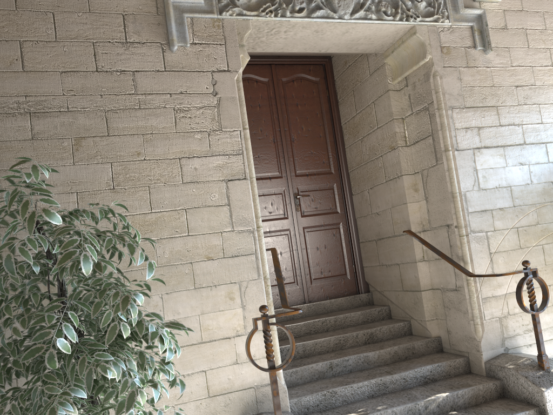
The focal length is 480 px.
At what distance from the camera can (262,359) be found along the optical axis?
2505 mm

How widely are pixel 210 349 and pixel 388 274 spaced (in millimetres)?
1749

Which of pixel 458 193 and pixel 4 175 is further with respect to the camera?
pixel 458 193

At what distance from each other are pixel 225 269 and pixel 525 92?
240cm

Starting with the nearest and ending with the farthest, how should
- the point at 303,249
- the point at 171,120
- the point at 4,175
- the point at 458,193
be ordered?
the point at 4,175 < the point at 171,120 < the point at 458,193 < the point at 303,249

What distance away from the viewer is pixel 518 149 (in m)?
3.19

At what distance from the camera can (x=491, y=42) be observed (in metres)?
3.15

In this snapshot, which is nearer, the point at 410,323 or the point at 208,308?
the point at 208,308

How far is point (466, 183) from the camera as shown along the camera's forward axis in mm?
3030

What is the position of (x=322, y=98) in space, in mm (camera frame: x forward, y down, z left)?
(4125, -1135, -398)

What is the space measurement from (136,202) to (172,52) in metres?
0.83

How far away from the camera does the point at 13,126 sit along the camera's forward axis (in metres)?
2.25

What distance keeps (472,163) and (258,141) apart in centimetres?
166

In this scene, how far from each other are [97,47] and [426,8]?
2038 millimetres

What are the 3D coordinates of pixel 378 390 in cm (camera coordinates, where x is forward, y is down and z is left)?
(283, 95, -60)

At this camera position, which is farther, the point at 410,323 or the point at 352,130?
the point at 352,130

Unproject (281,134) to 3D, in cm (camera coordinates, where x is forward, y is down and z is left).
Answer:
(396, -79, -4)

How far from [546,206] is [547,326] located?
797 millimetres

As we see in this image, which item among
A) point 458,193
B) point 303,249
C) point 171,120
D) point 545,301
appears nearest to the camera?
point 171,120

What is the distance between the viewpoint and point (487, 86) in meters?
3.17

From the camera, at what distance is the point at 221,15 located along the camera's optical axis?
2.62 m

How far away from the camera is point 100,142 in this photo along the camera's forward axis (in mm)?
2370

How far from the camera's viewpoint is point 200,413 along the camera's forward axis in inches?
93.6
